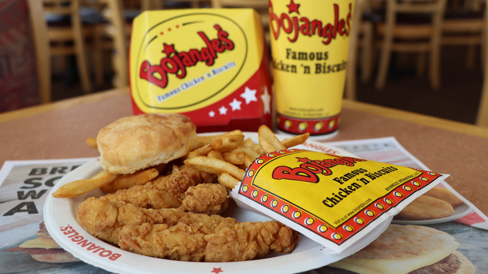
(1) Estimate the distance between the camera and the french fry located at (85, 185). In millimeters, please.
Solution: 507 millimetres.
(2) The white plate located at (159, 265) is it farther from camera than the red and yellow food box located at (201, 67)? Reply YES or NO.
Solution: NO.
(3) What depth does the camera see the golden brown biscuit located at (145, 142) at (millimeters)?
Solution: 514 millimetres.
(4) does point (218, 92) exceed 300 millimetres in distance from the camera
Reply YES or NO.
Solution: YES.
